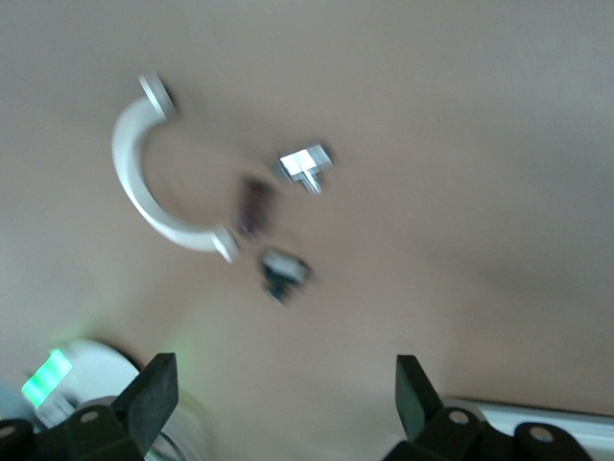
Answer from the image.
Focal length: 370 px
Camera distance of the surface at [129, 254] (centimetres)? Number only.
49.5

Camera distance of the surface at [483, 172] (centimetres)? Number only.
35.2

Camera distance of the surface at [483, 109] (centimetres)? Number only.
32.6

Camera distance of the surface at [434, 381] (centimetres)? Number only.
49.5

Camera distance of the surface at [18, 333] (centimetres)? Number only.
63.4

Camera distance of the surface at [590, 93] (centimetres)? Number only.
30.5

